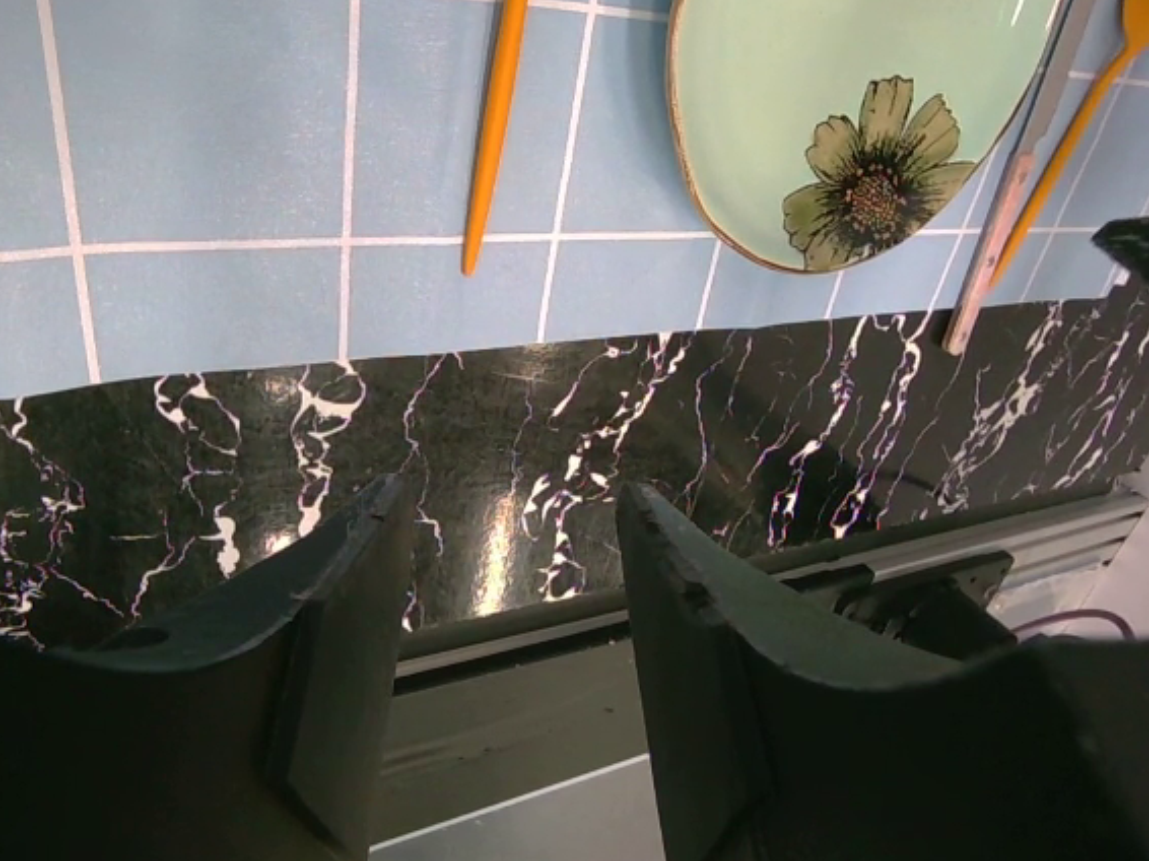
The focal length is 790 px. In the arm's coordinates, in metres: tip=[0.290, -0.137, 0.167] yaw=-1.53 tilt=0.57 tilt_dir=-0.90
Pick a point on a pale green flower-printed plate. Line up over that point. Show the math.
Pale green flower-printed plate: pixel (859, 37)
Spot straight below the gripper: (313, 235)
Error right in the image ≈ 0.223 m
Error up in the image ≈ 0.054 m
Image right, in the arm's axes = (cos(yaw), sin(yaw)) = (cos(-1.53), sin(-1.53)) = (0.041, -0.999)
Image up, in the arm's axes = (-sin(yaw), cos(yaw)) = (0.999, 0.041)
Move = error right × image right + error up × image up = 0.223 × (0.041, -0.999) + 0.054 × (0.999, 0.041) = (0.063, -0.221) m
New position = tip + move = (0.290, -0.137) + (0.063, -0.221) = (0.353, -0.358) m
Distance to move = √(0.063² + (-0.221)²) = 0.230 m
Lined up already (within 0.02 m)? 0.230 ≥ 0.02, so no
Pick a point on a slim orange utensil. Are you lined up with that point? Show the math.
Slim orange utensil: pixel (1143, 33)
Spot straight below the gripper: (313, 235)
Error right in the image ≈ 0.418 m
Error up in the image ≈ 0.047 m
Image right, in the arm's axes = (cos(yaw), sin(yaw)) = (cos(-1.53), sin(-1.53)) = (0.041, -0.999)
Image up, in the arm's axes = (-sin(yaw), cos(yaw)) = (0.999, 0.041)
Move = error right × image right + error up × image up = 0.418 × (0.041, -0.999) + 0.047 × (0.999, 0.041) = (0.064, -0.416) m
New position = tip + move = (0.290, -0.137) + (0.064, -0.416) = (0.354, -0.553) m
Distance to move = √(0.064² + (-0.416)²) = 0.421 m
Lined up (within 0.02 m)? 0.421 ≥ 0.02, so no
